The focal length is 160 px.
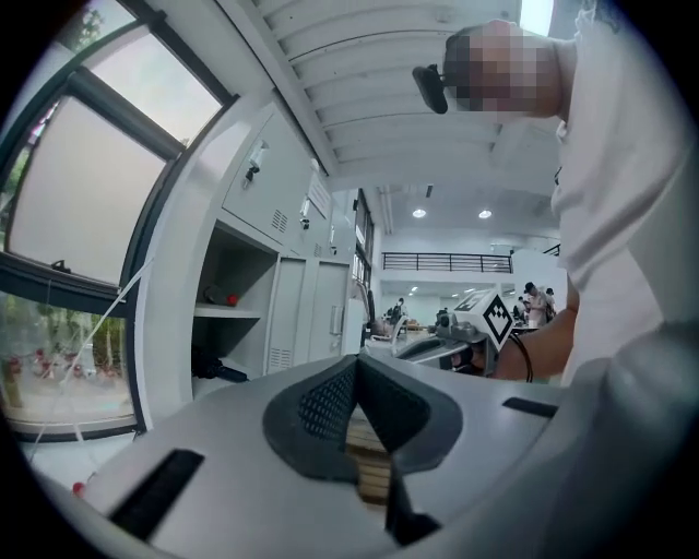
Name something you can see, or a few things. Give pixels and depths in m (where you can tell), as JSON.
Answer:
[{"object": "large window", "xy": [78, 272]}, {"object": "locker", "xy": [235, 328], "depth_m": 0.569}]

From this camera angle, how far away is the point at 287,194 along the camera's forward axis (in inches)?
22.32

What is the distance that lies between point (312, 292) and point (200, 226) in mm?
371

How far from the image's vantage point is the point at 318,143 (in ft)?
4.65

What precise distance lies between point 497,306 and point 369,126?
2002 mm

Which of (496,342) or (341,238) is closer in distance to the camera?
(496,342)

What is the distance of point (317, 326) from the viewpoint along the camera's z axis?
0.53m

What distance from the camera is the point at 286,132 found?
500 mm

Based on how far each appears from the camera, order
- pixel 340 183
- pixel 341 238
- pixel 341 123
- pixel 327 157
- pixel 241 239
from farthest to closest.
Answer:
pixel 340 183 > pixel 327 157 > pixel 341 123 > pixel 341 238 > pixel 241 239

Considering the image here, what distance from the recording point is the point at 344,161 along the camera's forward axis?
1.85 m

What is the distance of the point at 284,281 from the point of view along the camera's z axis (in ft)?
1.82

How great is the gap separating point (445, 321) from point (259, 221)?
0.54 meters

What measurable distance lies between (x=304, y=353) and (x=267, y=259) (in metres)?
0.37

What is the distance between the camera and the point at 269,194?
0.48 metres

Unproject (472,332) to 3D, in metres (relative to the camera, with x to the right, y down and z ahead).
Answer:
(0.168, 0.077, 0.193)

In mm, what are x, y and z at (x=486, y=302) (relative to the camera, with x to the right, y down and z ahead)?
(183, 35, 185)

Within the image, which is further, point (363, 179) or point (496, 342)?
point (363, 179)

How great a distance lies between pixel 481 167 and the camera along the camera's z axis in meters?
1.39
